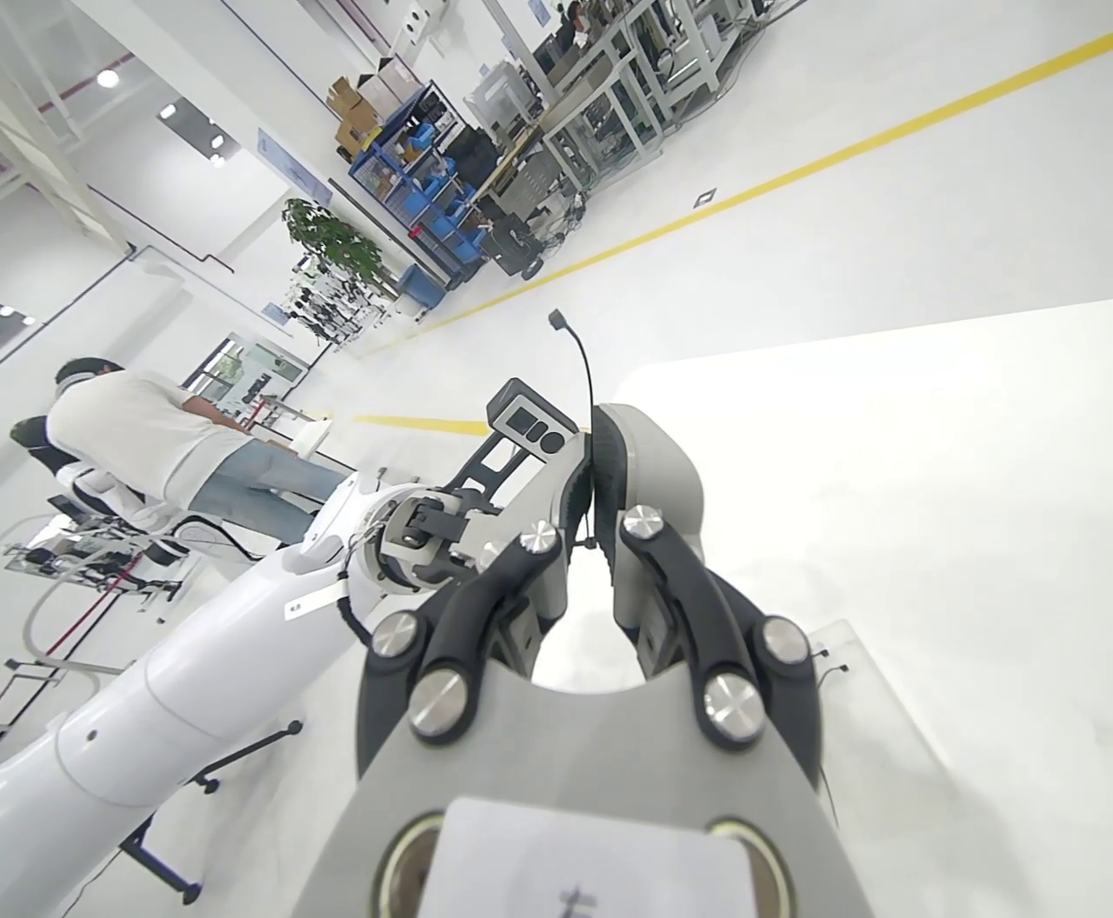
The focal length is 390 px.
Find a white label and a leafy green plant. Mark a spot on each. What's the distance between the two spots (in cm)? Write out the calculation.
White label: pixel (504, 859), depth ≈ 4.6 cm
Leafy green plant: pixel (334, 240), depth ≈ 475.9 cm
Difference across the image ≈ 393.7 cm
Depth difference = 475.9 − 4.6 = 471.3 cm
Straight-line distance = √(difference across the image² + depth difference²) = √(393.7² + 471.3²) = 614.1 cm
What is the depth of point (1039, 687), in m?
0.219
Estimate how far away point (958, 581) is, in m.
0.265
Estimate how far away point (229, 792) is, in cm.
196.1
